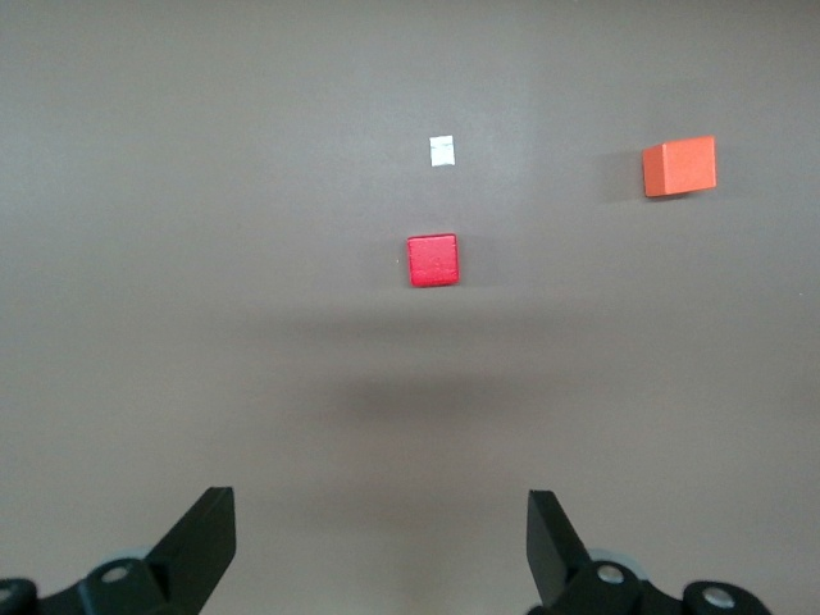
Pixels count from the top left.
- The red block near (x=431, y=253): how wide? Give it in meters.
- 0.049 metres.
